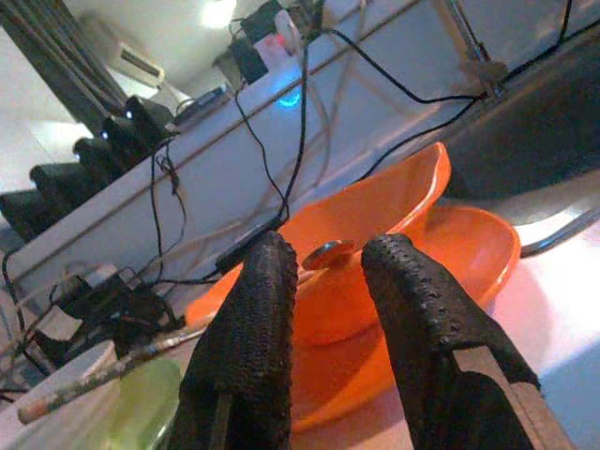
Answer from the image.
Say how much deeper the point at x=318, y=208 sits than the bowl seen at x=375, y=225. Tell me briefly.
My estimate is 0.050 metres.
